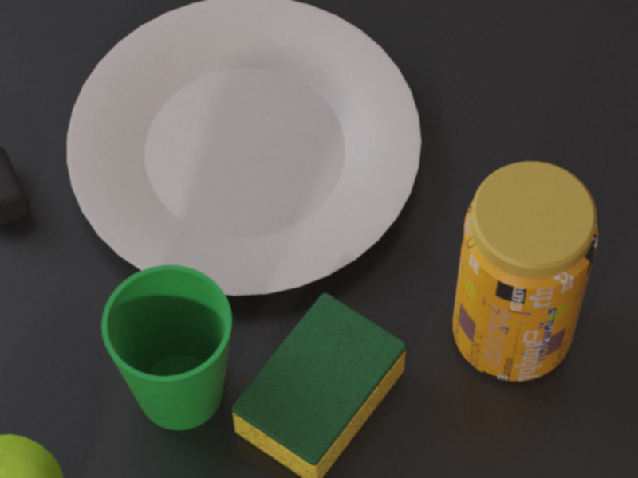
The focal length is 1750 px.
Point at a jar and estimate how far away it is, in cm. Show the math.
Location: (523, 269)
Edge pixels: (460, 262), (587, 280)
Size in the image = √((587 - 460)² + (280 - 262)²) = 128 px
Physical size ≈ 7.1 cm
Depth = focal length · physical size / size in the image = 1750 · 7.1 / 128 = 97.1 cm
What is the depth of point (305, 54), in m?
1.172
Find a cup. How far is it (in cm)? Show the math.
Location: (171, 342)
Edge pixels: (123, 375), (231, 311)
Size in the image = √((231 - 123)² + (375 - 311)²) = 126 px
Physical size ≈ 7.0 cm
Depth = focal length · physical size / size in the image = 1750 · 7.0 / 126 = 97.2 cm
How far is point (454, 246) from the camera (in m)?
1.110
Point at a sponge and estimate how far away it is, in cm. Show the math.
Location: (319, 387)
Edge pixels: (267, 453), (369, 320)
Size in the image = √((369 - 267)² + (453 - 320)²) = 168 px
Physical size ≈ 9.9 cm
Depth = focal length · physical size / size in the image = 1750 · 9.9 / 168 = 103.1 cm
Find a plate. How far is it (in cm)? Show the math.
Location: (244, 143)
Edge pixels: (67, 147), (419, 147)
Size in the image = 419 - 67 = 352 px
Physical size ≈ 22.7 cm
Depth = focal length · physical size / size in the image = 1750 · 22.7 / 352 = 112.9 cm
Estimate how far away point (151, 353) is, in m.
1.057
